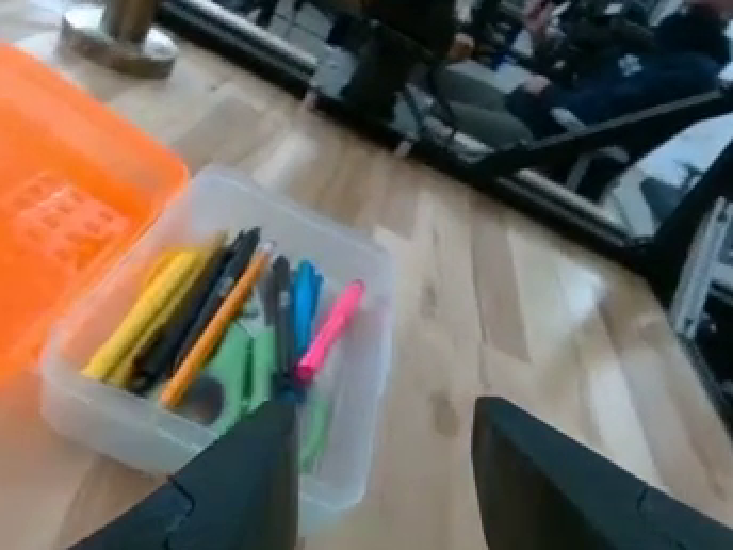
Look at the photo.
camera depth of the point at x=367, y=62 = 70.5 cm
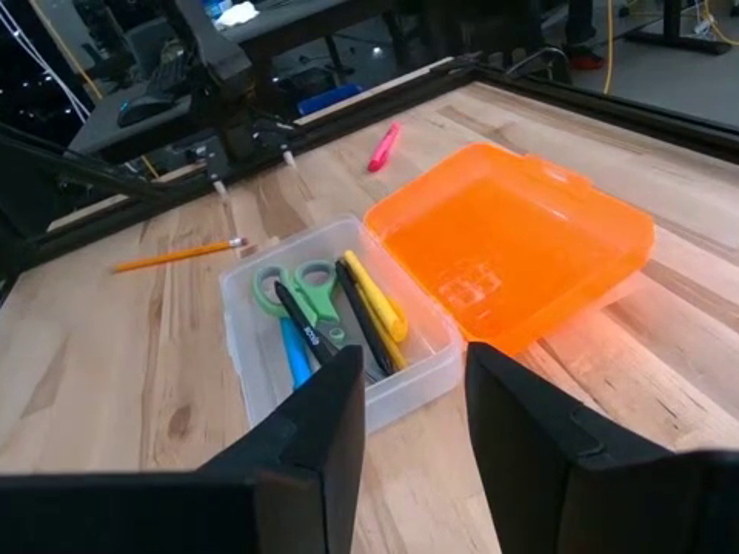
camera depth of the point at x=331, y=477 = 6.2 cm
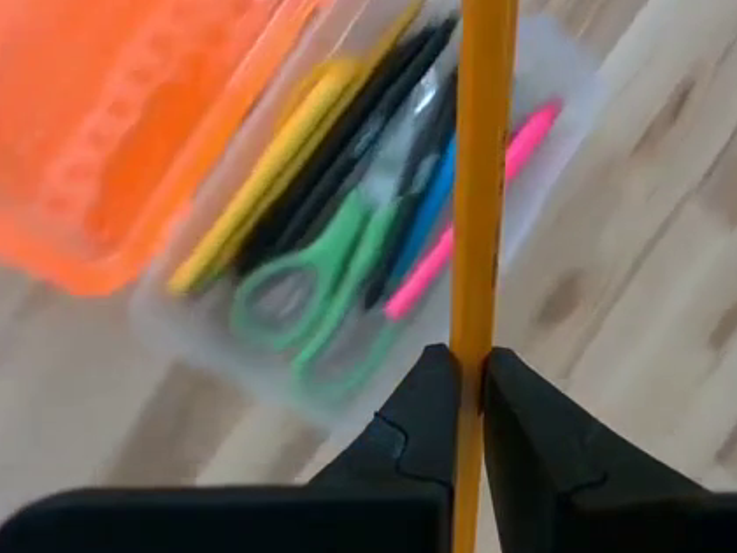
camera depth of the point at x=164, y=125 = 26.9 cm
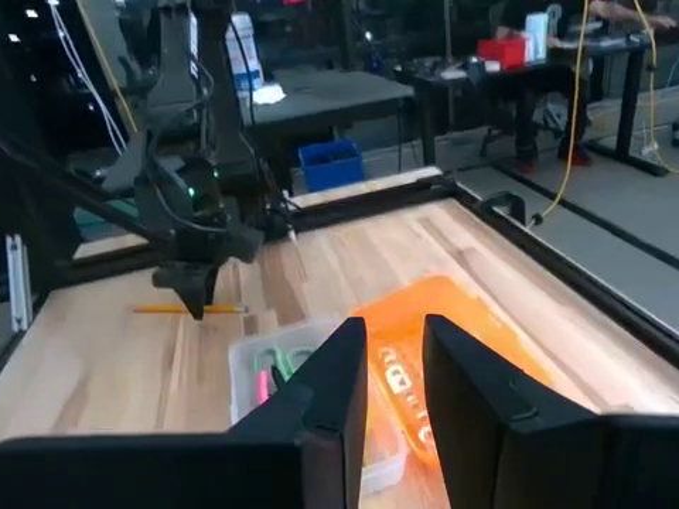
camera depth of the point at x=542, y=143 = 356.9 cm
